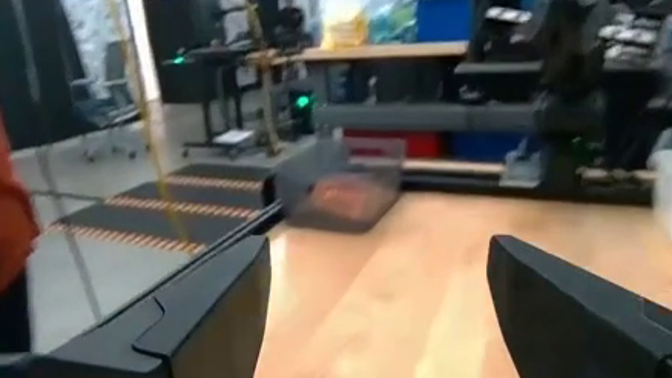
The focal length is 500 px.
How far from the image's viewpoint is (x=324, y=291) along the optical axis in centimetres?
50.8

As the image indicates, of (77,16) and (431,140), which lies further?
(77,16)

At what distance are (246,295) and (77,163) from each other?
17.686 ft

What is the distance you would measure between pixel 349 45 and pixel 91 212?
85.56 inches

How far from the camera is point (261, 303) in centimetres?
9.8

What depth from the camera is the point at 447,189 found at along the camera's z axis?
773 mm

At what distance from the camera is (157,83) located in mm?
5128

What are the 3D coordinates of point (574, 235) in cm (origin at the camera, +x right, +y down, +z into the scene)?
(28.6, 5.6, 59.8)

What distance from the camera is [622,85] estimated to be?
1.07 meters

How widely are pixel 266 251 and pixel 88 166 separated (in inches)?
202.73

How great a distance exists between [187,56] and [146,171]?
113.7 centimetres

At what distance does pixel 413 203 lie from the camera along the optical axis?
738mm

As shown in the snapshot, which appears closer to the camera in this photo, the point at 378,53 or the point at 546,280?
the point at 546,280

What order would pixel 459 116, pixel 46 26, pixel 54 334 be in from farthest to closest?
pixel 46 26
pixel 459 116
pixel 54 334

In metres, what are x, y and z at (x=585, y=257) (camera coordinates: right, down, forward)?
(0.272, 0.074, 0.544)

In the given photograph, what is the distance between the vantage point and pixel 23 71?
4.88 meters

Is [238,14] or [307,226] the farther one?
[238,14]

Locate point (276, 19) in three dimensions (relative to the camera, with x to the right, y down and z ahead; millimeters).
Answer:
(-587, -1690, 4910)

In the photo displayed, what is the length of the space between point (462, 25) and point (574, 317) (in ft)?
7.98

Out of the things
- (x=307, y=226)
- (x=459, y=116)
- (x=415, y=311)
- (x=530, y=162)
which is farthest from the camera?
(x=459, y=116)

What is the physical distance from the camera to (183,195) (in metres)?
3.67

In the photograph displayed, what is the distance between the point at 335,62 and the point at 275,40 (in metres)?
2.58

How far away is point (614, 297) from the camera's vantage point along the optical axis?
0.244 feet
